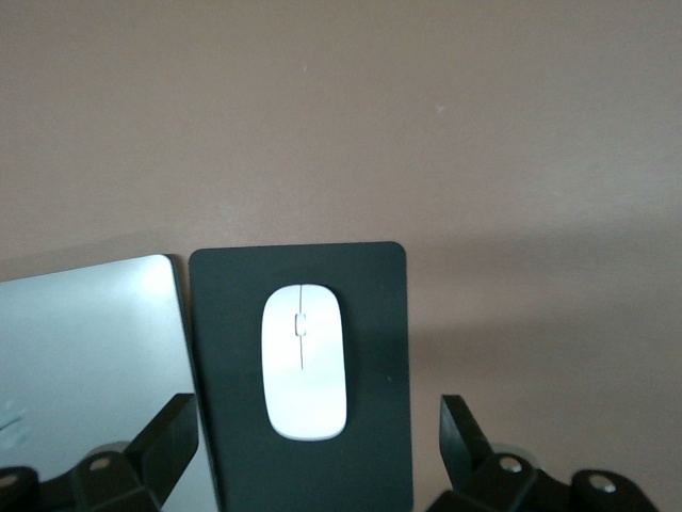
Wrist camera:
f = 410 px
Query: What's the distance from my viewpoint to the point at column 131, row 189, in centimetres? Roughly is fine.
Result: 31 centimetres
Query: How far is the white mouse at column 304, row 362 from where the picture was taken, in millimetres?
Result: 294 millimetres
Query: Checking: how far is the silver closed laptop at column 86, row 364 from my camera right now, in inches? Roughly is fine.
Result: 12 inches
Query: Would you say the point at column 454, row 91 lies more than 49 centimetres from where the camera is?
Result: no
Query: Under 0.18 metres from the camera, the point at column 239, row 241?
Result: no
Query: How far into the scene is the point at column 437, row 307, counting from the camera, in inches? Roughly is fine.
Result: 12 inches
